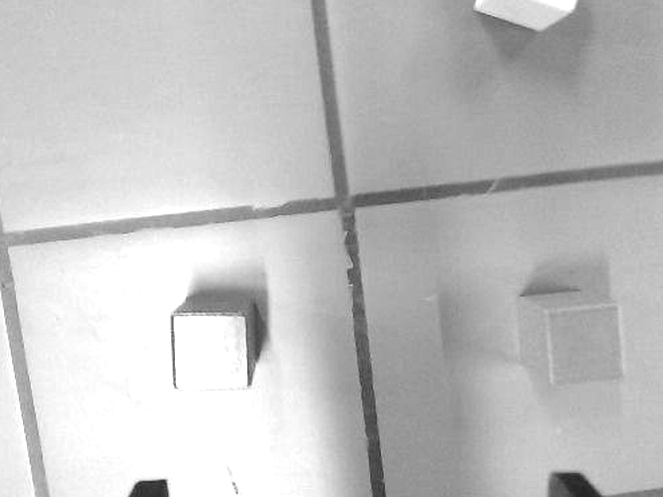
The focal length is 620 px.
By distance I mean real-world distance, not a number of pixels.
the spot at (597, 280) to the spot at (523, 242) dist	5.8 centimetres.
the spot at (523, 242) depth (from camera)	41.5 centimetres.
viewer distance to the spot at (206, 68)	39.0 centimetres.
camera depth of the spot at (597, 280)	42.2 centimetres.
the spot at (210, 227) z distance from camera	40.2 centimetres.
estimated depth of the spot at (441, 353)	42.0 centimetres.
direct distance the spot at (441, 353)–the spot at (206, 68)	24.2 centimetres.
